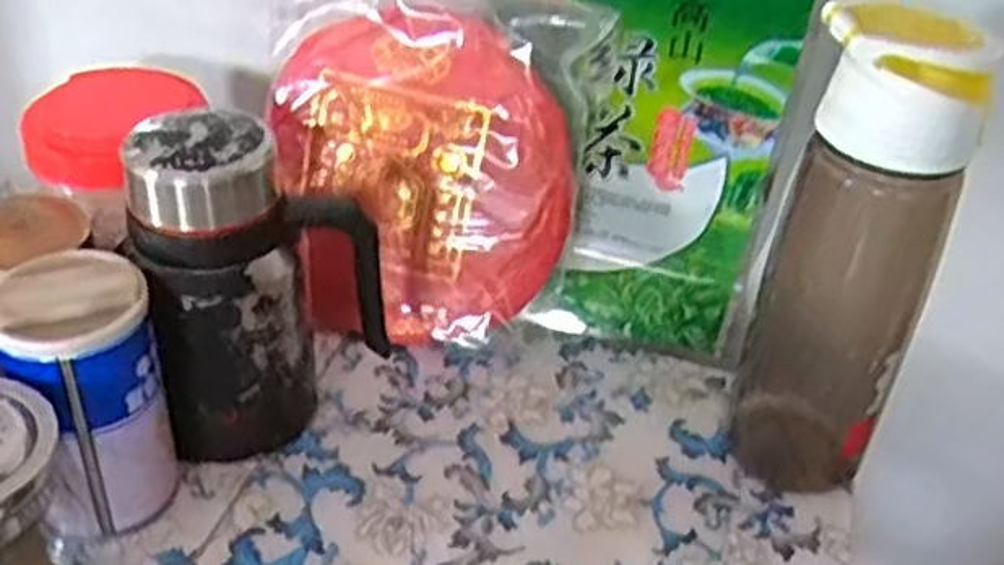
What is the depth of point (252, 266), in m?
0.483
